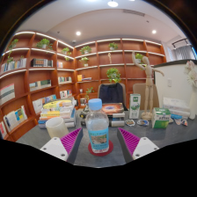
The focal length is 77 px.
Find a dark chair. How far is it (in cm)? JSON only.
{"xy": [112, 92], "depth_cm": 96.7}
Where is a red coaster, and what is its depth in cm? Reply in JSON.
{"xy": [111, 147], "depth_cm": 21.9}
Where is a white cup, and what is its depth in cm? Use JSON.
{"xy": [56, 128], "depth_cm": 21.6}
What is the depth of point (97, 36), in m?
1.859
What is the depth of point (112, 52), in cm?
200.3
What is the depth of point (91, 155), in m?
0.192
